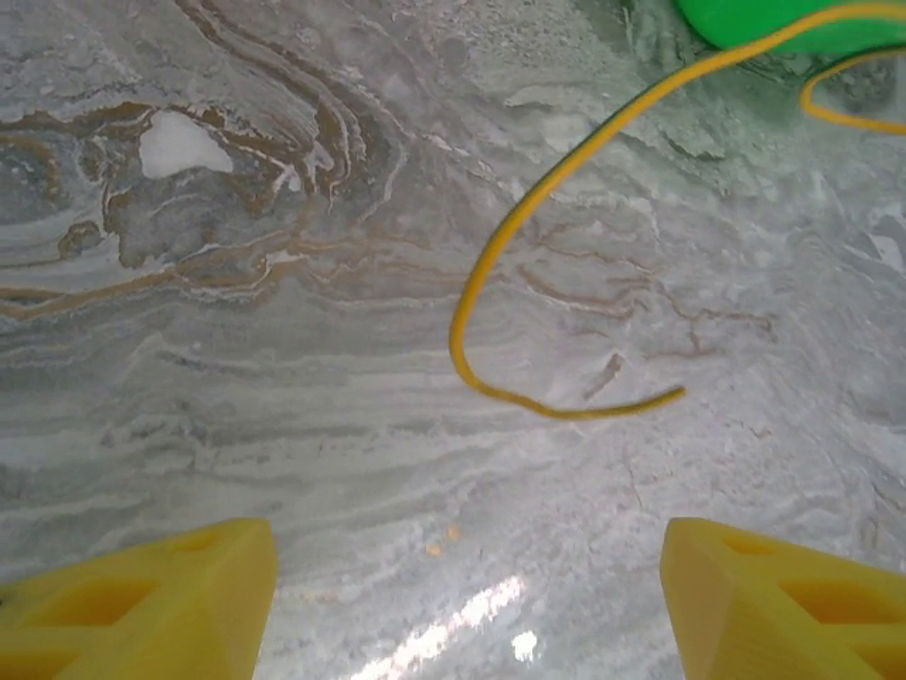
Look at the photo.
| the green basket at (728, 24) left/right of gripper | right |
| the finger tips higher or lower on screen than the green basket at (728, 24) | lower |
